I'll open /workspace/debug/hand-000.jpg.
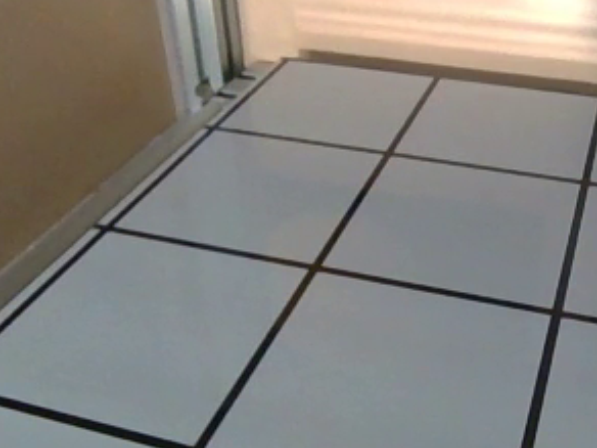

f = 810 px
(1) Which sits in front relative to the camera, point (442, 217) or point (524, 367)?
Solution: point (524, 367)
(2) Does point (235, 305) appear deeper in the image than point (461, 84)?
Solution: no
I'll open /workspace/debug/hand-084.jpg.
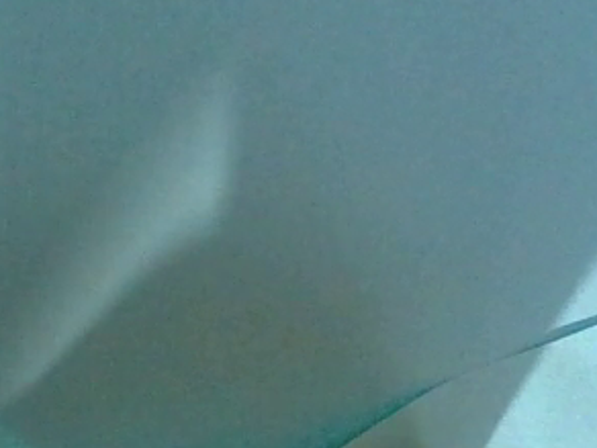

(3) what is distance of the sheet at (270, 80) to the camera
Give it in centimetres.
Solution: roughly 8.1 cm
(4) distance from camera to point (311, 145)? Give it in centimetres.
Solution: roughly 8.4 cm
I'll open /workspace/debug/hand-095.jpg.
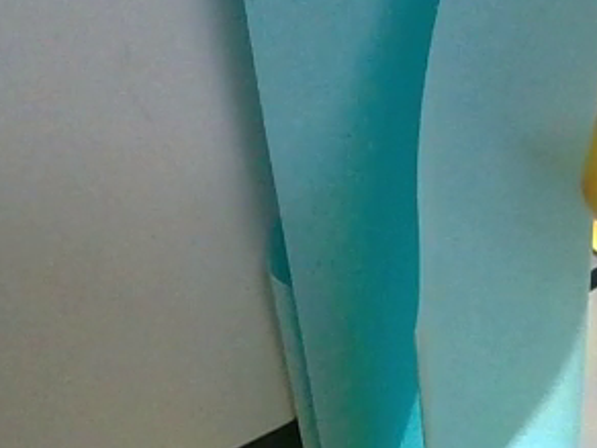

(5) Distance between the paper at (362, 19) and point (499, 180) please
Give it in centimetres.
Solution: roughly 2.8 cm
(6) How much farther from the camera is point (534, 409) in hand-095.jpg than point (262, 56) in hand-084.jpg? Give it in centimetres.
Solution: 3.3 cm
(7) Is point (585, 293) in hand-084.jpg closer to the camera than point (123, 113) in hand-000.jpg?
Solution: yes
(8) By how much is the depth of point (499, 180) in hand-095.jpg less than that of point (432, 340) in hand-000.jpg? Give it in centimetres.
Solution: 19.1 cm
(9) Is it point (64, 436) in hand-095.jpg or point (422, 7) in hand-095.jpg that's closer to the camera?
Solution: point (64, 436) in hand-095.jpg
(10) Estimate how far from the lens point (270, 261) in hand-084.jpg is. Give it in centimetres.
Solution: roughly 8.3 cm
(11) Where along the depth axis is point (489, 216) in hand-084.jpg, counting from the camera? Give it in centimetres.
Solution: roughly 9.5 cm
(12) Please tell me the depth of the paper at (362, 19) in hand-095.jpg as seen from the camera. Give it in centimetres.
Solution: roughly 9.5 cm
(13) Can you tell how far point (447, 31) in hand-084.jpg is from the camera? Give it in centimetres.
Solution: roughly 9.0 cm
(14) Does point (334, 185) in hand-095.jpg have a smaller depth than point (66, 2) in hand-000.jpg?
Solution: yes
